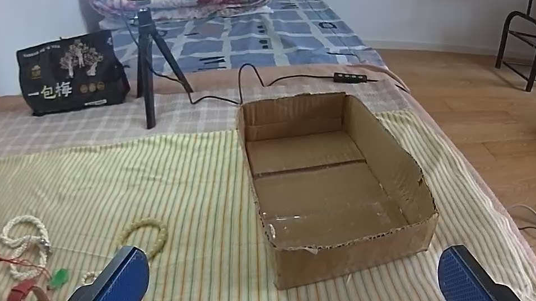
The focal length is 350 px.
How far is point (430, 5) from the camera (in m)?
1.766
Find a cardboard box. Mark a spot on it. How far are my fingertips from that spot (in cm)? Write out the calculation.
Where the fingertips would meet: pixel (296, 243), depth ≈ 12.9 cm
Cardboard box: pixel (345, 201), depth ≈ 39.6 cm
Ahead = object depth - fingertip depth = 39.6 - 12.9 = 26.7 cm
Right of the fingertips ≈ 6.0 cm
Down from the fingertips ≈ 2.6 cm
Total distance = √(ahead² + right² + down²) = √(26.7² + 6.0² + 2.6²) = 27.5 cm
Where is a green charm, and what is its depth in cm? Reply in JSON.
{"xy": [63, 274], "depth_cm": 29.3}
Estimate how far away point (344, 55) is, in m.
0.872
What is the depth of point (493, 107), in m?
1.345
